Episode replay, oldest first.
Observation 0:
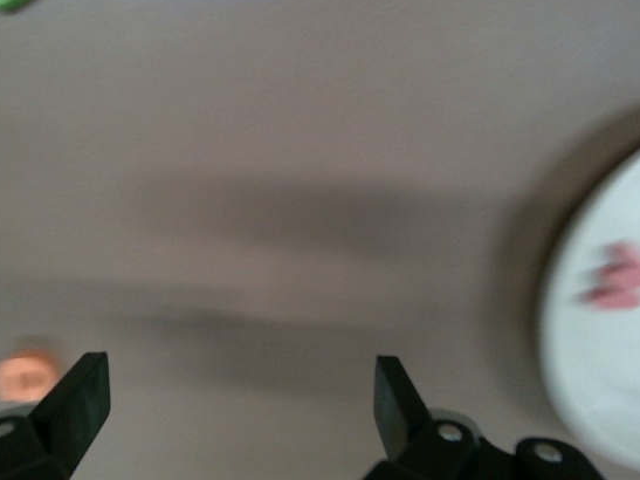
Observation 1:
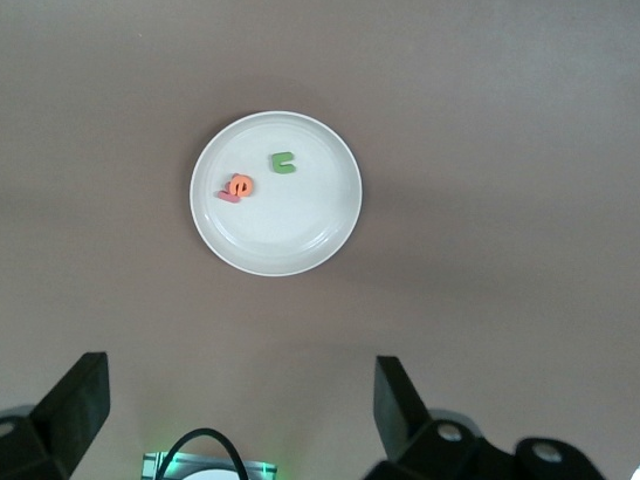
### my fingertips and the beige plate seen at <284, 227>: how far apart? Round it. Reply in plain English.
Measured from the fingertips, the beige plate seen at <284, 227> is 0.39 metres away.

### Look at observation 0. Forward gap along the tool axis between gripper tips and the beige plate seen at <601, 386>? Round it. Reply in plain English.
The remaining forward travel before the fingers are even with the beige plate seen at <601, 386> is 0.07 metres.

